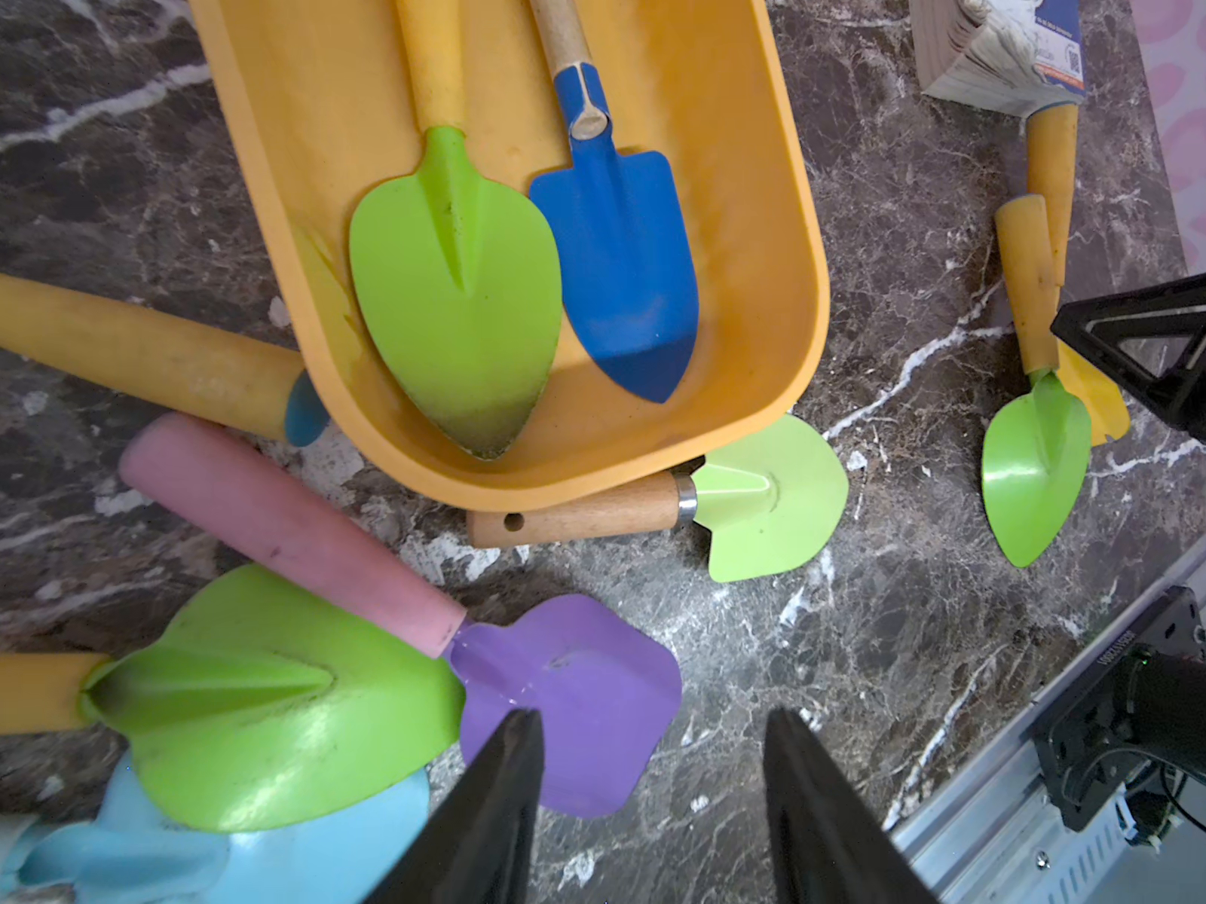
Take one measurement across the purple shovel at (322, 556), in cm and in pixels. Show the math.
Actual size ≈ 19.6 cm
Endpoints: (132, 444), (651, 751)
Size in pixels = √((651 - 132)² + (751 - 444)²) = 603 px
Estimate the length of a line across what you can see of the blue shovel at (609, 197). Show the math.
Actual size ≈ 5.7 cm
Endpoints: (545, 217), (672, 178)
Size in pixels = √((672 - 545)² + (217 - 178)²) = 133 px
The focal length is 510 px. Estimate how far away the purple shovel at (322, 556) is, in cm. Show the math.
Depth = focal length · actual size / size in pixels = 510 · 19.6 / 603 = 16.6 cm
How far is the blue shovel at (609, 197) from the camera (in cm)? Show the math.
Depth = focal length · actual size / size in pixels = 510 · 5.7 / 133 = 21.9 cm
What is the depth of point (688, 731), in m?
0.23
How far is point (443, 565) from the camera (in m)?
0.19
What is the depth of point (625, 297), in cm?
20.9
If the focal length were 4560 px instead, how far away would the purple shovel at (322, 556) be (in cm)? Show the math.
Depth = focal length · actual size / size in pixels = 4560 · 19.6 / 603 = 148.2 cm
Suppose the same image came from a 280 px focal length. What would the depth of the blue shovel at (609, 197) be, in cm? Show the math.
Depth = focal length · actual size / size in pixels = 280 · 5.7 / 133 = 12.0 cm
